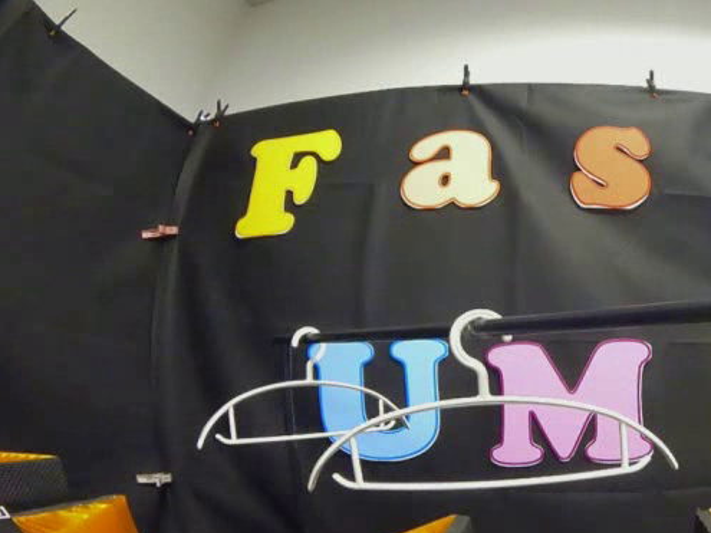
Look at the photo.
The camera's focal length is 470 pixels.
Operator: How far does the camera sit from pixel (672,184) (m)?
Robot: ~0.876 metres
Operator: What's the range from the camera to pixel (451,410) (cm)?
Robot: ~87.5 centimetres
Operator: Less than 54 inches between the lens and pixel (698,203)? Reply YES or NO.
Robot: YES
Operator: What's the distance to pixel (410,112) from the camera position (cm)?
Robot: ~114.5 centimetres
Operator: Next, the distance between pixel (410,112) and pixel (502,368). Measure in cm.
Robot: ~75.7 centimetres
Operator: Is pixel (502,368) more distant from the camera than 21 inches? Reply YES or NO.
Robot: YES
